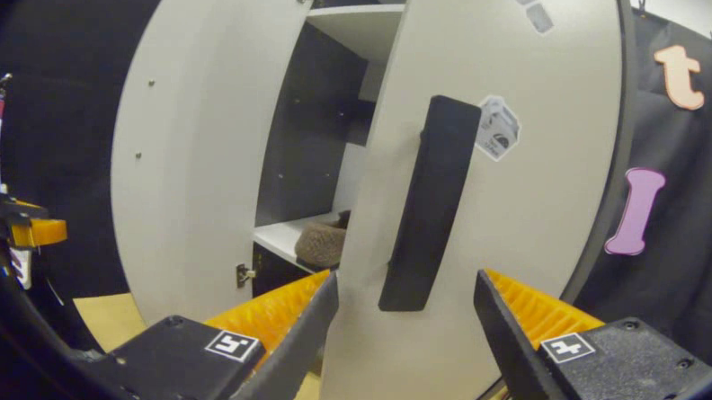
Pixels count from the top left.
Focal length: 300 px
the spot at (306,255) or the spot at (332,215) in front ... the spot at (306,255)
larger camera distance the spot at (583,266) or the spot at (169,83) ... the spot at (169,83)
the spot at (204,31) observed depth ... 27.9 cm
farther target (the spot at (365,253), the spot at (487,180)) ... the spot at (365,253)
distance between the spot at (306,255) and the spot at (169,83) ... 33.6 cm
